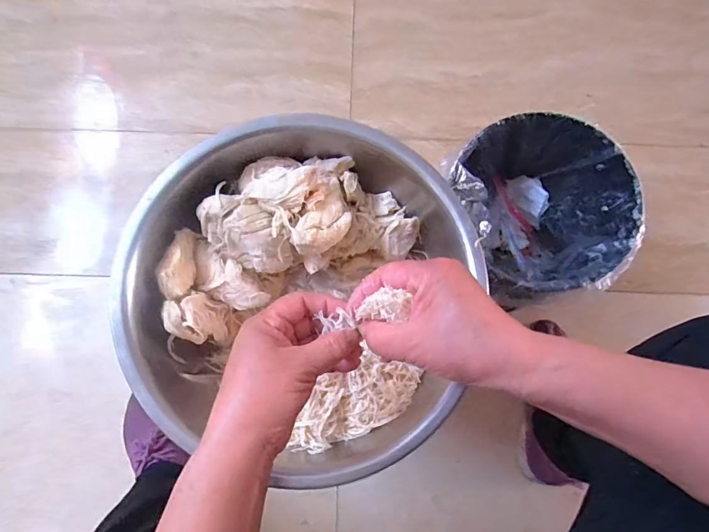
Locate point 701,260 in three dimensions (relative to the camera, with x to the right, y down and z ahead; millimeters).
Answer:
(610, -9, 777)

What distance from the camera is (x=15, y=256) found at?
0.754 metres

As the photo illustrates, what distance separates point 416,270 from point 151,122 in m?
0.704

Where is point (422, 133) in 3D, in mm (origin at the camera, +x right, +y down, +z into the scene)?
(121, -237, 786)

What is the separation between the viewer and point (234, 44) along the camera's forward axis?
2.741 ft

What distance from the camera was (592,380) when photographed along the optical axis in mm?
254

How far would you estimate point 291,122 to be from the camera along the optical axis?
423mm

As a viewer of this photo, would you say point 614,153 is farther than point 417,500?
No

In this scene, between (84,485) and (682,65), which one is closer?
(84,485)

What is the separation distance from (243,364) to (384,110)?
24.66 inches

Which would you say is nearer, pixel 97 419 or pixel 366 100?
pixel 97 419

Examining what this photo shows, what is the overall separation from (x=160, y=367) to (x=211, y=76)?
0.607m

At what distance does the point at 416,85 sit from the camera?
2.627ft

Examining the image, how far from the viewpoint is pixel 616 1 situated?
2.640ft

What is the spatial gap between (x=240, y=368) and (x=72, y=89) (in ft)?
2.686

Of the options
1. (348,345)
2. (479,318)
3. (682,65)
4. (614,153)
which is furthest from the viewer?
(682,65)

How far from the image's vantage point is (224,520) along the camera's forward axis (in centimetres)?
25.2

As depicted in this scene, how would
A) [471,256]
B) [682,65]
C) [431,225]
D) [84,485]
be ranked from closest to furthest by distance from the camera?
[471,256] < [431,225] < [84,485] < [682,65]

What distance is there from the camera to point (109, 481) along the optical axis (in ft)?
2.231

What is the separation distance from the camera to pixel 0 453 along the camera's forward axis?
691 mm

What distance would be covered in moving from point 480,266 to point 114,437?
64.0 cm

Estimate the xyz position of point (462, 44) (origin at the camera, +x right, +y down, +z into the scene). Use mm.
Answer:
(198, -408, 816)

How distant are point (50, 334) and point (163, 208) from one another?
487 millimetres
